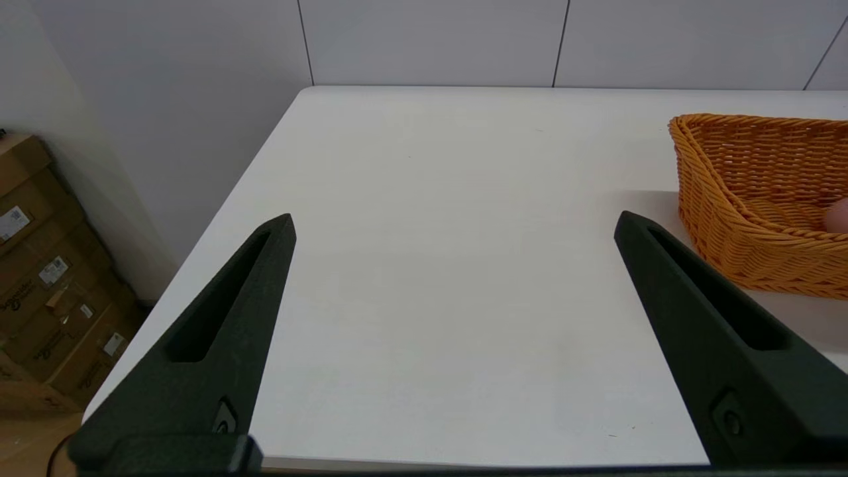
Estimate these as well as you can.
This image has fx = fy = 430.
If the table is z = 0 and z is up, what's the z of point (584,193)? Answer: Its height is 0.0 in.
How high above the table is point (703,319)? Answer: Its height is 8.4 in.
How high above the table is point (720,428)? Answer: It's 7.9 in up.
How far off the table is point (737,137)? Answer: Its height is 2.9 in.
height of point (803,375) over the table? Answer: Its height is 8.6 in.
